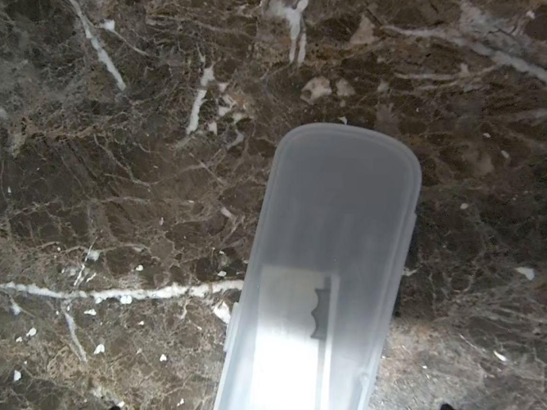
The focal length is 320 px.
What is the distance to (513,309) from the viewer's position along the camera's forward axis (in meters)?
0.154

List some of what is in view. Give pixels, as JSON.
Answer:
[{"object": "frosted clear case", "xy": [318, 292]}]

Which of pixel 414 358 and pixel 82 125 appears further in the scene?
pixel 82 125

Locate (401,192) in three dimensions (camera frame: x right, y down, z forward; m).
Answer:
(0.067, -0.005, 0.172)

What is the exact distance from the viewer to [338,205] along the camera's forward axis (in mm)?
179

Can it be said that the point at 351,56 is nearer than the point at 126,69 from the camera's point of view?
Yes

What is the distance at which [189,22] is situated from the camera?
21.0cm

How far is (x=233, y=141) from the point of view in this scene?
7.72 inches

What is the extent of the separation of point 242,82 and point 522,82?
0.145 meters

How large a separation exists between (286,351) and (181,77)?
0.544 feet

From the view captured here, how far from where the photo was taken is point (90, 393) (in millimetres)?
201

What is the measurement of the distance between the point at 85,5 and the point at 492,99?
9.98 inches

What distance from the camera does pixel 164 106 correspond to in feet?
0.685

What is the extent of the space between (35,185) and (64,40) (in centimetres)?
9.4

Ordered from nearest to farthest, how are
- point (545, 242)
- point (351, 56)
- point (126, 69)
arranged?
1. point (545, 242)
2. point (351, 56)
3. point (126, 69)

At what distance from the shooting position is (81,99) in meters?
0.223

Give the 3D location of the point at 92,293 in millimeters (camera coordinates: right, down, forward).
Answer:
(-118, 54, 208)

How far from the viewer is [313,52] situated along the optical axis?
191 millimetres
